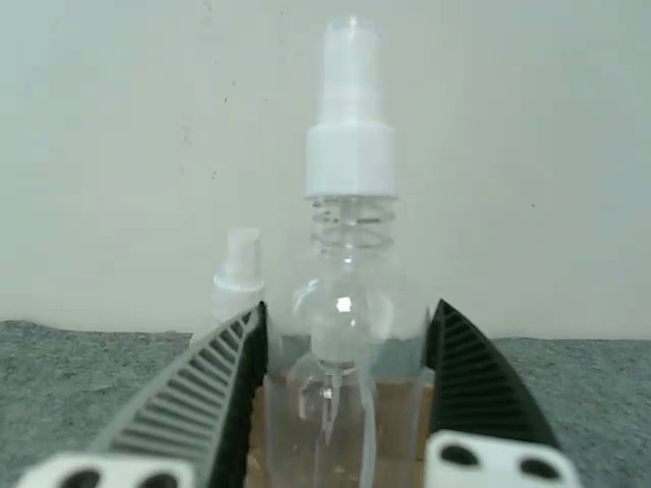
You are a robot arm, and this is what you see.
Is the point at (x=304, y=24) more than 200 mm from where the picture was taken?
Options: Yes | No
Yes
Give me the range from the camera to the point at (x=584, y=212).
Options: 423 mm | 262 mm | 682 mm
423 mm
In this picture, how far from the camera is the point at (x=635, y=45)?
Options: 1007 mm | 606 mm | 1671 mm | 365 mm
365 mm
Distance of the point at (x=189, y=113) from the lens?
Options: 224 mm | 462 mm | 156 mm | 321 mm
321 mm
Is the separation between the point at (x=483, y=216) and the camera under 900 mm?
Options: Yes | No
Yes
